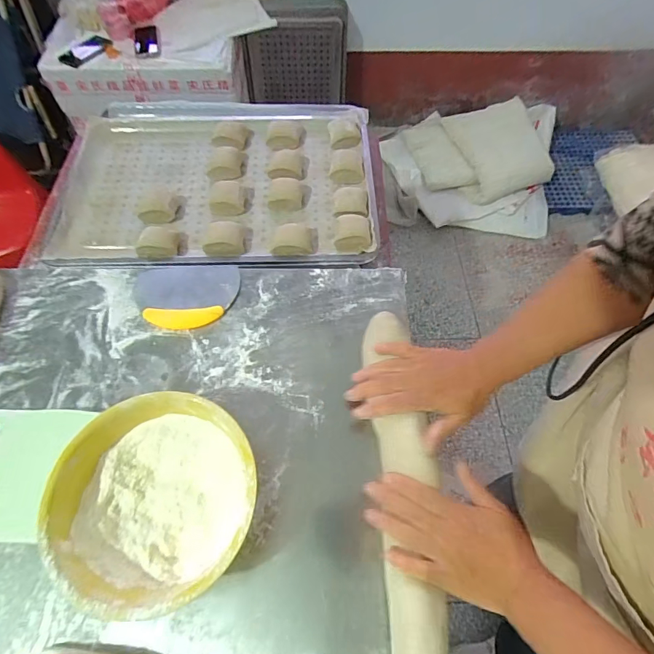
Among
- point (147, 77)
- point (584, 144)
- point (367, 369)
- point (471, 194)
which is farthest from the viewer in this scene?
point (584, 144)

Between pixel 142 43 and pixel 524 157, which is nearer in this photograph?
pixel 142 43

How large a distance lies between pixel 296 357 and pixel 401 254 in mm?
1155

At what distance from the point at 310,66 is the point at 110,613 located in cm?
181.3

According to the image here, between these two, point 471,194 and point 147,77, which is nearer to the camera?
point 147,77

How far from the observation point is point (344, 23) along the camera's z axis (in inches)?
57.89

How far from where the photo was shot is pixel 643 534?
0.241m

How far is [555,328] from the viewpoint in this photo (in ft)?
1.389

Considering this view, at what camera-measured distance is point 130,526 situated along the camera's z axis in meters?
0.440

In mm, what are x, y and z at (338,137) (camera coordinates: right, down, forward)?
(24, -392, 836)

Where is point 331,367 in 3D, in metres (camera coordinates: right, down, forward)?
(0.006, 0.057, 0.561)

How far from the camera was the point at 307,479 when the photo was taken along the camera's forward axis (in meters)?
0.495

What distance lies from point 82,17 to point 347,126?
1207mm

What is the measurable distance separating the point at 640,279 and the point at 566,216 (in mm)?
1578

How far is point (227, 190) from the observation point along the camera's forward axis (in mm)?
777

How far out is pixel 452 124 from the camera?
66.35 inches

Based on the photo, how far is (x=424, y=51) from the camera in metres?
1.673

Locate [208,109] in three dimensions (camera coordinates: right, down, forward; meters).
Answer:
(-0.265, -0.488, 0.904)

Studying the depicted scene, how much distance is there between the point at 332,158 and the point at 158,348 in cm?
51.3

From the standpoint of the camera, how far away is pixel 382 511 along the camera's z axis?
450 millimetres

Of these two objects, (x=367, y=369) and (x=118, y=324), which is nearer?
(x=367, y=369)

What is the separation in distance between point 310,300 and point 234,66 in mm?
1092

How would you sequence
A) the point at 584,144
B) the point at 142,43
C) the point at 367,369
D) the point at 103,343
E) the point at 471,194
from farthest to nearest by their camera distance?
the point at 584,144 > the point at 471,194 > the point at 142,43 > the point at 103,343 > the point at 367,369
